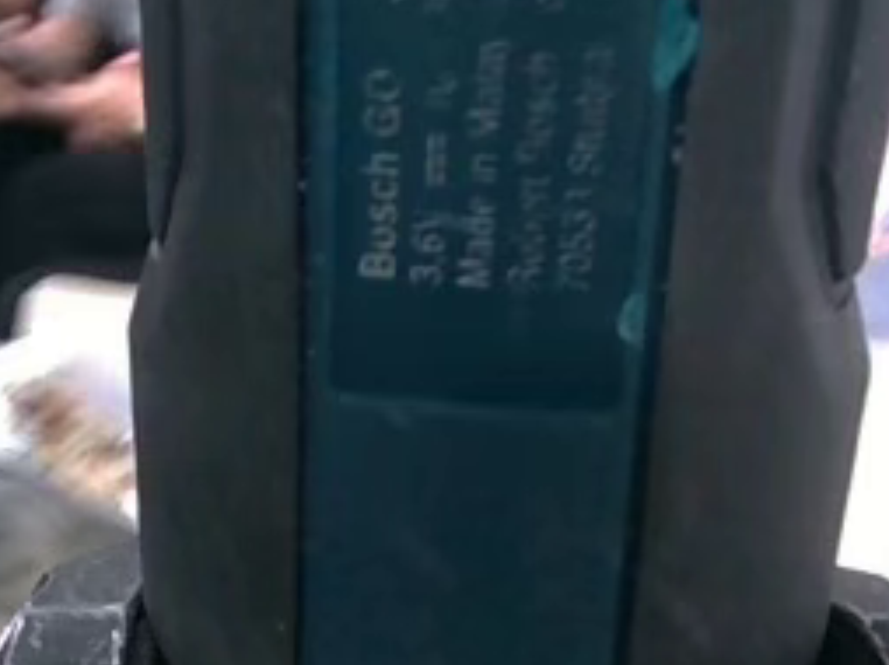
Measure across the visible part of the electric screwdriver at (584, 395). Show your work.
Actual span: about 3.5 cm
Opposite edges: (138, 395), (862, 395)
Apparent span = 862 - 138 = 724 px
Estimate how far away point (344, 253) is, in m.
0.061
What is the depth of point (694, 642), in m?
0.067
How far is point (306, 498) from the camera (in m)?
0.064
